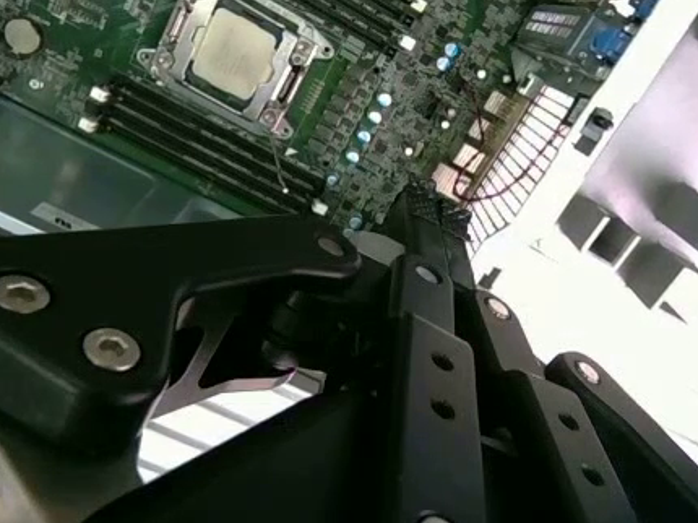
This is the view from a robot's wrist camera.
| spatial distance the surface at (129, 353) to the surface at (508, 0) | 36.8 centimeters. |
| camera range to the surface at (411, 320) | 9.8 centimeters. |
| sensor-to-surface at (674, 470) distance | 9.5 centimeters. |
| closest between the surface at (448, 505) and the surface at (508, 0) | The surface at (448, 505). |
